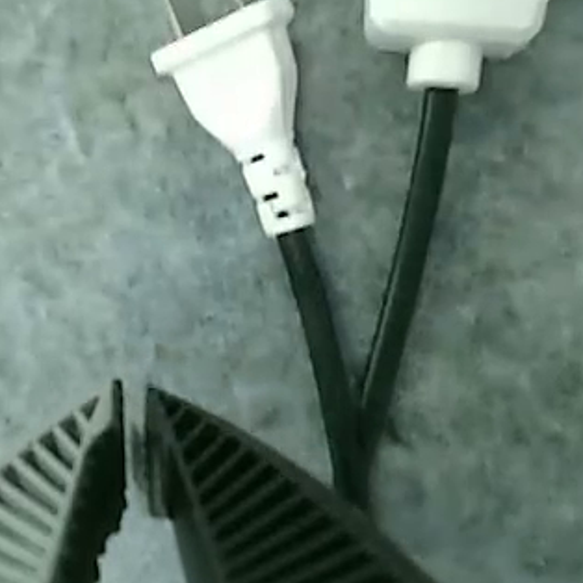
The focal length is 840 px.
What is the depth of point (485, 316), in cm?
13.8
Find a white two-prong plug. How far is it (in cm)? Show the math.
Location: (231, 65)
Endpoints: (177, 86), (295, 73)
Apparent size = sqrt((295 - 177)**2 + (86 - 73)**2) = 119 px
Actual size ~ 1.9 cm
Distance from the camera = focal length * actual size / apparent size = 840 * 1.9 / 119 = 13.4 cm
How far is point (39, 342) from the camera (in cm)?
14.3
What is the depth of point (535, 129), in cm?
13.9
